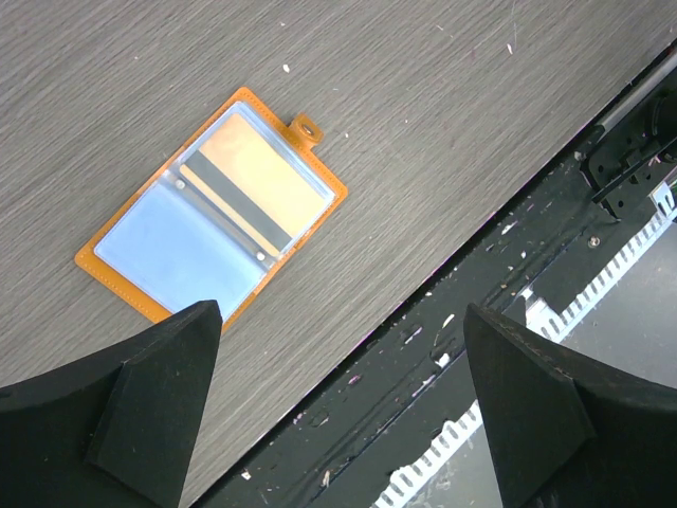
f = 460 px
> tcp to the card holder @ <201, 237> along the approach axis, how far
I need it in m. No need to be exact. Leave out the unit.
0.12
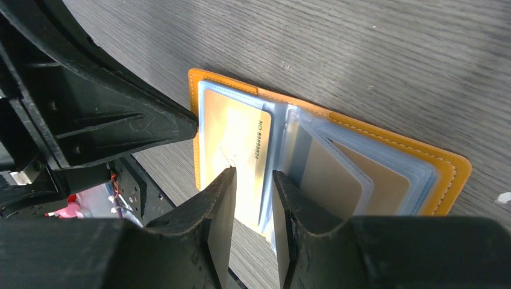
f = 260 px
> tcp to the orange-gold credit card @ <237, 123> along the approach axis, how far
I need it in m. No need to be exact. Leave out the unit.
0.03
